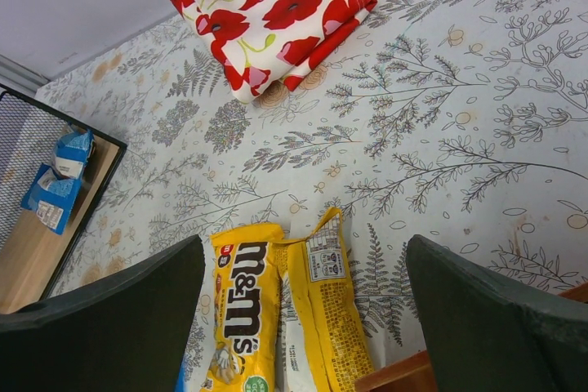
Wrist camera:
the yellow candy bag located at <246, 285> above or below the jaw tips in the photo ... below
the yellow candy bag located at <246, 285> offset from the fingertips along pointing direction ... 3.0 cm
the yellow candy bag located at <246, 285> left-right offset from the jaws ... left 4.1 cm
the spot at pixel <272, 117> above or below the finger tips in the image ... above
